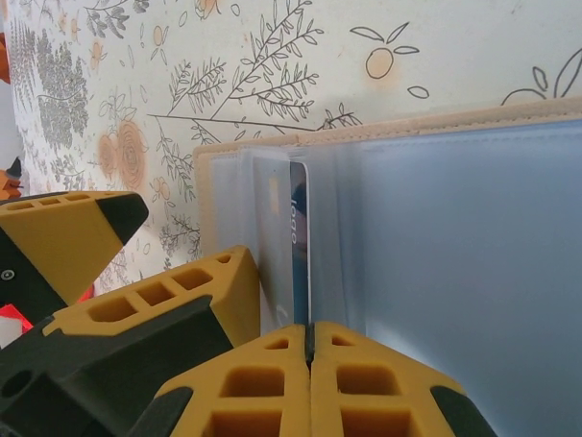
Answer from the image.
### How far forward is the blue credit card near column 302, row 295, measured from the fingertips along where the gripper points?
Approximately 0.5 inches

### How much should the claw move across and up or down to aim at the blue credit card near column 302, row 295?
0.1 inches to the left, then 0.2 inches up

